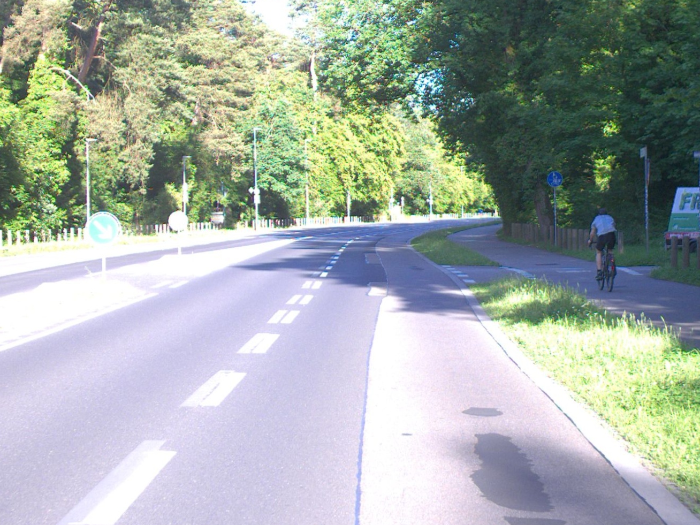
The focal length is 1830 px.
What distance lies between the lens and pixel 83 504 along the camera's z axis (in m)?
9.60

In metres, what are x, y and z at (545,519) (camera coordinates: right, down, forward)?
(0.99, 1.30, 9.33)

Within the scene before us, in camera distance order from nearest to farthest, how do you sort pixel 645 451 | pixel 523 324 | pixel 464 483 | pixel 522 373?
pixel 464 483 → pixel 645 451 → pixel 522 373 → pixel 523 324

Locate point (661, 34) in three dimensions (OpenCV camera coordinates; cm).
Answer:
(1091, -792, 6397)

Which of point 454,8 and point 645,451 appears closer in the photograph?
point 645,451

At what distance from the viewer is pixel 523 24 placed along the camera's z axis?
242ft

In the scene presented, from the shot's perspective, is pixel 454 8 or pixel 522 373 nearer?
pixel 522 373

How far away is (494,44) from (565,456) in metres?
65.8

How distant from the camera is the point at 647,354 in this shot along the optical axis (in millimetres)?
18558

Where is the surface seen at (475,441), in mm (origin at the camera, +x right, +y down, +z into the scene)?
(869, 1233, 12715)

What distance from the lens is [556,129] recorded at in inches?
2971

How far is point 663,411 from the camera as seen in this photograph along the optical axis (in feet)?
45.7

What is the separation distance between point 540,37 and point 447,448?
63.6m

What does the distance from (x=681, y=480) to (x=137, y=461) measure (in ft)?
10.8

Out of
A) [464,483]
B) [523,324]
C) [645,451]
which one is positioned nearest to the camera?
[464,483]

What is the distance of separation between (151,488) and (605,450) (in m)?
3.50

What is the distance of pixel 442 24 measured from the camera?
72.2 meters

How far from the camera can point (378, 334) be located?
2346cm

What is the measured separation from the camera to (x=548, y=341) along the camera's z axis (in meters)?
21.8

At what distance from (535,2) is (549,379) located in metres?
60.0

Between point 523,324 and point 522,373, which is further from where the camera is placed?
point 523,324

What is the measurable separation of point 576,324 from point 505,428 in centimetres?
1112

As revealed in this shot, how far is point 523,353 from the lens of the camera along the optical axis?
2081cm
